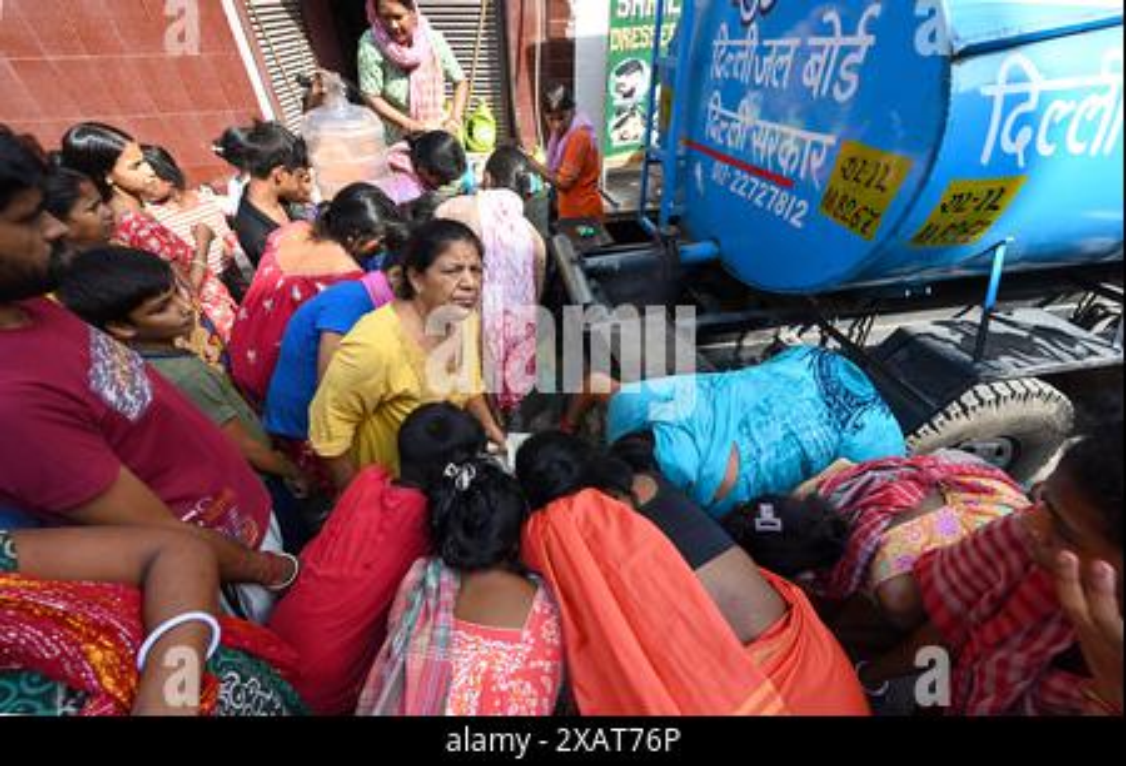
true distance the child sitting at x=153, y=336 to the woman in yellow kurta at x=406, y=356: 57 centimeters
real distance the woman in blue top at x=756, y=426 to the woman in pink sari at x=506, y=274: 95 centimeters
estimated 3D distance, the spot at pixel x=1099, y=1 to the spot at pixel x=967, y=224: 48 centimeters
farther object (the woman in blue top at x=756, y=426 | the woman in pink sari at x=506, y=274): the woman in pink sari
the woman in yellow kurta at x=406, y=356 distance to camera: 168 centimeters
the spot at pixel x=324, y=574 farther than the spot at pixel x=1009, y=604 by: 25 centimeters
